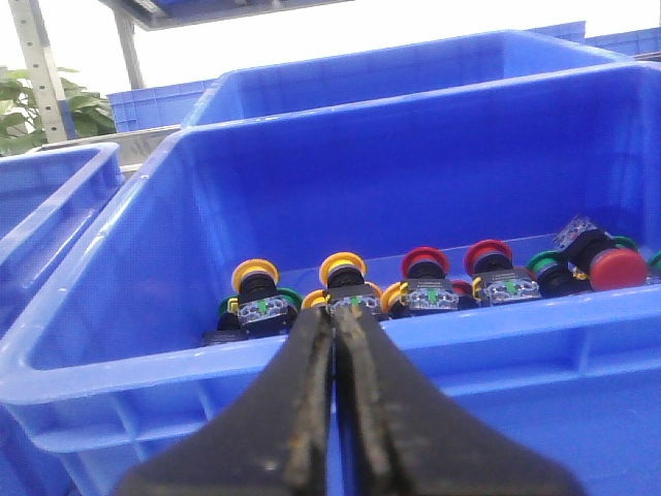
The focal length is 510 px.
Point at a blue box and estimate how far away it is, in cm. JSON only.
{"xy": [465, 61], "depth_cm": 74.6}
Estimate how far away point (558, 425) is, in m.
0.200
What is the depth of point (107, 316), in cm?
26.2
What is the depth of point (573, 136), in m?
0.465
